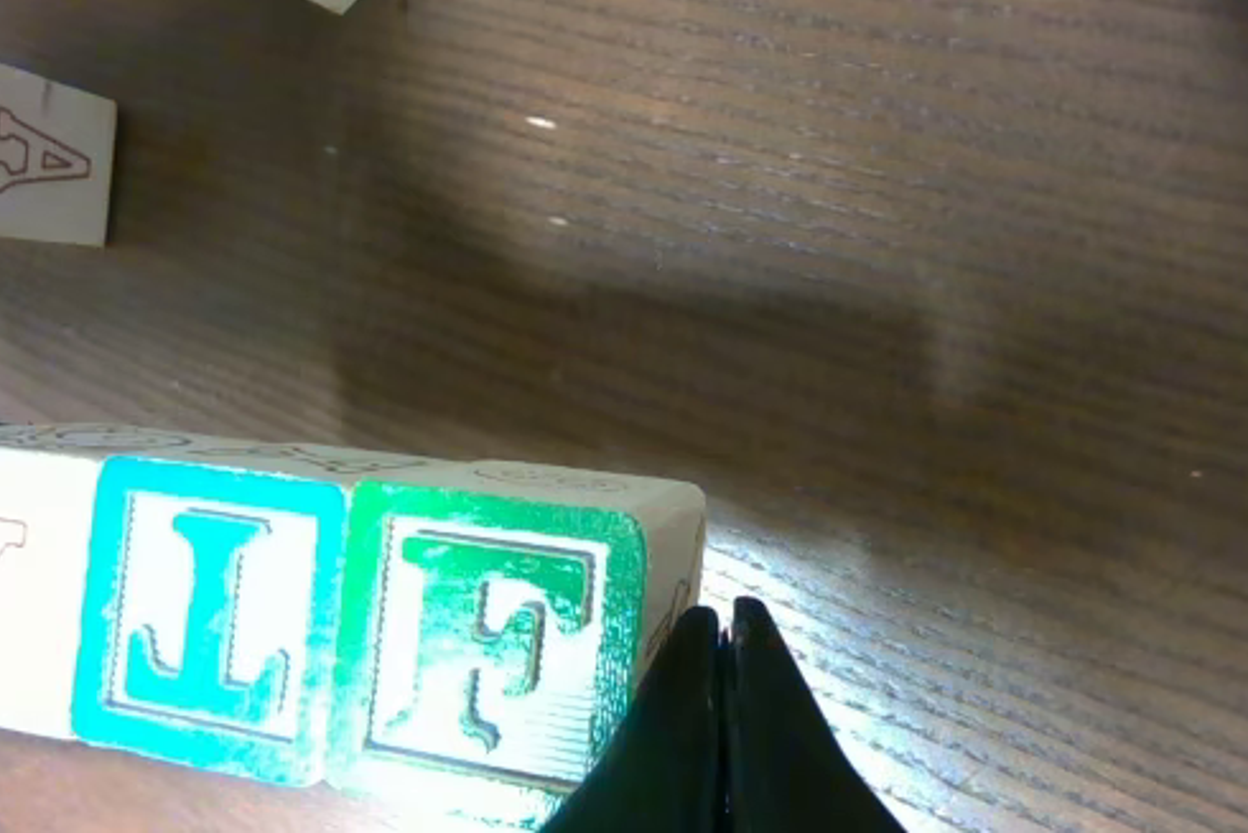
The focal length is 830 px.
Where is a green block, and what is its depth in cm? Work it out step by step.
Pixel: (495, 582)
Edges: (338, 640), (634, 675)
Span in pixels = sqrt((634 - 338)^2 + (675 - 640)^2) = 298 px
True span: about 2.8 cm
Depth = focal length * true span / span in pixels = 830 * 2.8 / 298 = 7.8 cm
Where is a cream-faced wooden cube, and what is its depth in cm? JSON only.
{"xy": [3, 136], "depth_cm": 14.8}
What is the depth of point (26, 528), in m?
0.085
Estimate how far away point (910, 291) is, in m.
0.127
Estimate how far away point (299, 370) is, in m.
0.157
